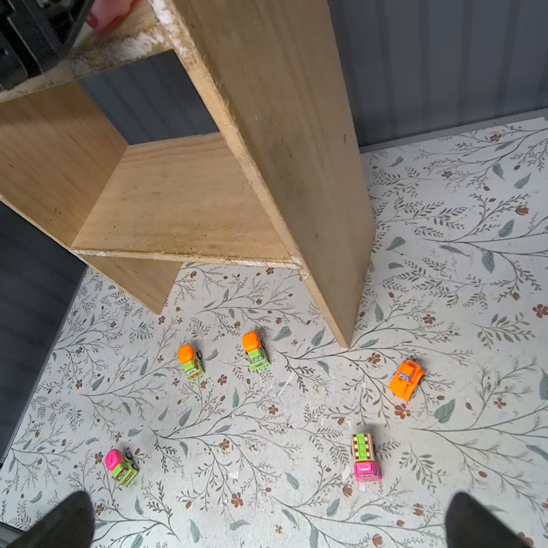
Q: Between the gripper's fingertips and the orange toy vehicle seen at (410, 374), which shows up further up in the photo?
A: The orange toy vehicle seen at (410, 374)
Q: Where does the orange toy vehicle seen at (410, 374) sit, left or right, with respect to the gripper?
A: Right
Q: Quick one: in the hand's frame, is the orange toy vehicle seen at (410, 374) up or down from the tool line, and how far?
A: Down 180 millimeters
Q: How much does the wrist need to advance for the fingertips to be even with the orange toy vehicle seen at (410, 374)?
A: 296 millimeters
